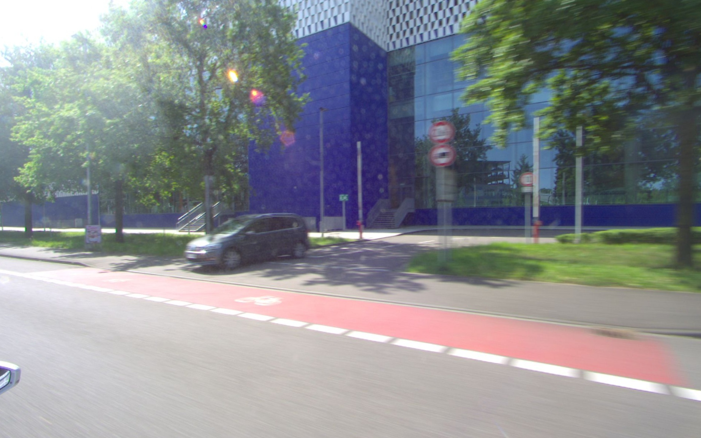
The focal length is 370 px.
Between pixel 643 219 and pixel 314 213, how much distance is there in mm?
25361

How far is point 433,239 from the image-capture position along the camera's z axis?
22.8 metres

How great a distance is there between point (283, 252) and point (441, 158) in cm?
625

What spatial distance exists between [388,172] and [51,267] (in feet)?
95.1

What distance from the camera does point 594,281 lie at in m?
7.82

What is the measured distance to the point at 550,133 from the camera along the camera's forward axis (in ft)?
50.5

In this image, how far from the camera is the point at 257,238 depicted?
1215 cm

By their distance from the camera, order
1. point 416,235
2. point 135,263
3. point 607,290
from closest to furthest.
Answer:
point 607,290 < point 135,263 < point 416,235

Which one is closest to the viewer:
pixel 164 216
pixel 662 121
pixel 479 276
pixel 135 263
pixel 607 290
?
pixel 607 290

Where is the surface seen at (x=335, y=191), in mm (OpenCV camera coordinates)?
(-1291, -2304, 32617)

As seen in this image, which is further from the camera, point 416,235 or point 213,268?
point 416,235

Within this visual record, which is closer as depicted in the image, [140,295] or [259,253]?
[140,295]

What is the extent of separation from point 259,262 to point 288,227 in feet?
5.09

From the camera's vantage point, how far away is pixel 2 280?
33.6ft

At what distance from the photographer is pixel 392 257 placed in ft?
45.6

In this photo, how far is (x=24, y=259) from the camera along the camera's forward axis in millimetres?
15955

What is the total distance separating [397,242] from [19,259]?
17766mm

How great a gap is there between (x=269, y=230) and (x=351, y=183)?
19.6 m

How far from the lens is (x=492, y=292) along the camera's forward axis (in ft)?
24.6

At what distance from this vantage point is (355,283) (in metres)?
8.94

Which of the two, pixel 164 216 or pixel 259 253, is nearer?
pixel 259 253

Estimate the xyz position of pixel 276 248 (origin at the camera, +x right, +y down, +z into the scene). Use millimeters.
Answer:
(-2538, 975, 12807)

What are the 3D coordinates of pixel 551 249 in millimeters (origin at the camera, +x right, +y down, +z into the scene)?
(8004, 1163, 14851)
